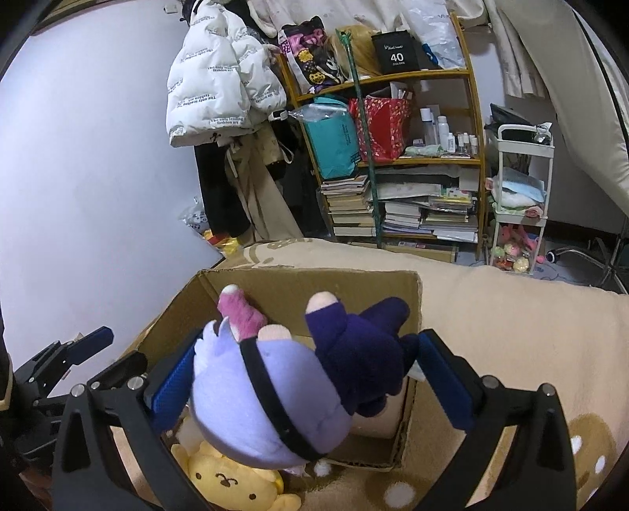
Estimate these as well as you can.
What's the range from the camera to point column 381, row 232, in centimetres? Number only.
101.6
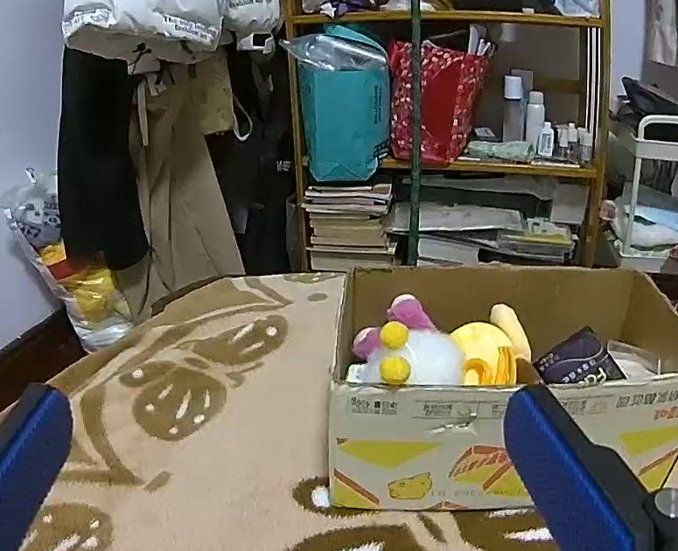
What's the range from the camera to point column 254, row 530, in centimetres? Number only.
32.2
